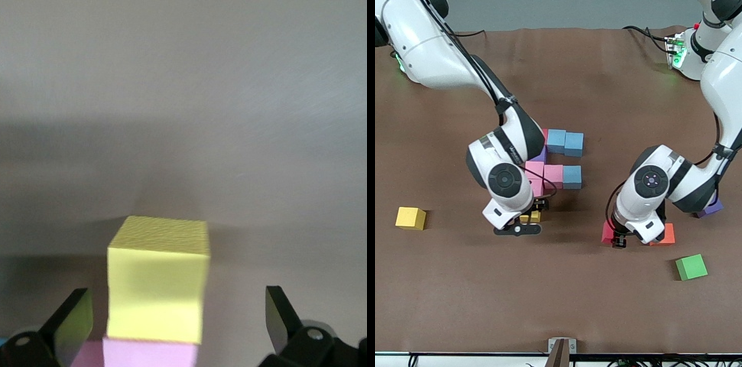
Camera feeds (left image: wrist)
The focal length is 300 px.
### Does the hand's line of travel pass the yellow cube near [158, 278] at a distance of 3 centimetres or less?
Yes.

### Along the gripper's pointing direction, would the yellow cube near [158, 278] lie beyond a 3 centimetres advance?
No.

